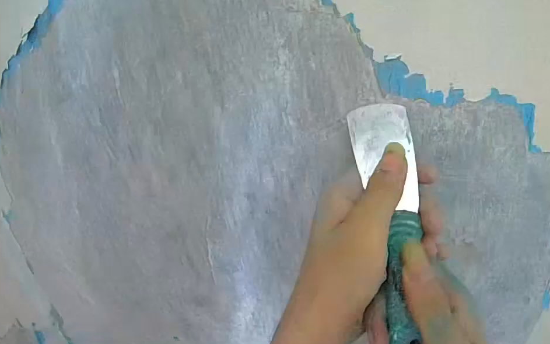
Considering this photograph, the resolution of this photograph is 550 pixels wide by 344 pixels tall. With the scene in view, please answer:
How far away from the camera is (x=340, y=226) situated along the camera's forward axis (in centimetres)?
19.7

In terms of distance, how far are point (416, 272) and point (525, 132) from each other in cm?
14.0

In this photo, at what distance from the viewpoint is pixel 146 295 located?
1.250 feet

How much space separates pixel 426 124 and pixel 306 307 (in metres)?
0.15

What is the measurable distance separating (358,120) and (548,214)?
184mm

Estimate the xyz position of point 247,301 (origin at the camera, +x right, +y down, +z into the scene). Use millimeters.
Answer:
(-31, 130, 349)

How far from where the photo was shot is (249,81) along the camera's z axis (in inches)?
9.75

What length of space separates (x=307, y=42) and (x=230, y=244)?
0.19m

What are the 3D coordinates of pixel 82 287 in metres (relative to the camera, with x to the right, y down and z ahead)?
(-0.256, 0.132, 0.401)

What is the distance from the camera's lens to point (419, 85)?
225mm

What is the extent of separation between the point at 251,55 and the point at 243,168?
0.290 feet

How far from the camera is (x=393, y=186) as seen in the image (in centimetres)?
20.9

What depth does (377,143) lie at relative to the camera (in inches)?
9.04

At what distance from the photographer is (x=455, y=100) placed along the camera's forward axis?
0.22 m

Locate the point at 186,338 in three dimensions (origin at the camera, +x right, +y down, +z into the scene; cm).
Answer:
(-11.8, 19.8, 40.5)

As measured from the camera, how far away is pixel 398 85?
0.23 m

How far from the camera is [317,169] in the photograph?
0.879ft
